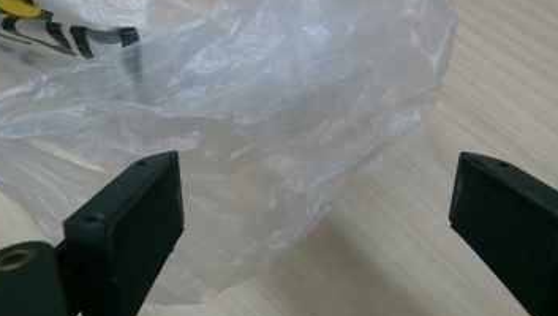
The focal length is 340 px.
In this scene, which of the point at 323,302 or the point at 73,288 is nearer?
the point at 73,288

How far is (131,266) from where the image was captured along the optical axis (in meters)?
0.070

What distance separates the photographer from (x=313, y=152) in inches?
6.14

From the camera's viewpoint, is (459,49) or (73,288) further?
(459,49)

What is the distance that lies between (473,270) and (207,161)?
0.125 metres

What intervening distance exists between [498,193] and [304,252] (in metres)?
0.089

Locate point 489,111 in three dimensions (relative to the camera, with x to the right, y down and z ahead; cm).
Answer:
(10.0, -2.2, 15.9)

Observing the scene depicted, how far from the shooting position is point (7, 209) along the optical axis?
161 millimetres

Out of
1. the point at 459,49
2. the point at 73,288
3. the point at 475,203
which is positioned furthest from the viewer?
the point at 459,49

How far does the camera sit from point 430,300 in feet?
0.467

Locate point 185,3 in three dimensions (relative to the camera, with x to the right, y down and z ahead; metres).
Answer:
(-0.049, -0.081, 0.180)

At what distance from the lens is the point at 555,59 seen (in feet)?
0.535

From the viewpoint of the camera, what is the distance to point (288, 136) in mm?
158

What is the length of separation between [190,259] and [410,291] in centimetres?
9.4

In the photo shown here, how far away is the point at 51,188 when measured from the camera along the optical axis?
160 mm

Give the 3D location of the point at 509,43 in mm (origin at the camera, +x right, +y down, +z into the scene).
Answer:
(115, -57, 166)

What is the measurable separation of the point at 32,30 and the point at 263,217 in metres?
0.113

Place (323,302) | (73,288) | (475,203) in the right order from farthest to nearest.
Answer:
1. (323,302)
2. (475,203)
3. (73,288)

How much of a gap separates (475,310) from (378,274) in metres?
0.041

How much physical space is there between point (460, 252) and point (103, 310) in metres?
0.137

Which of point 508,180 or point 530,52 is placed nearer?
point 508,180

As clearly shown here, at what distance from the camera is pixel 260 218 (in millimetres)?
153

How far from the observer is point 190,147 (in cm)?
15.9
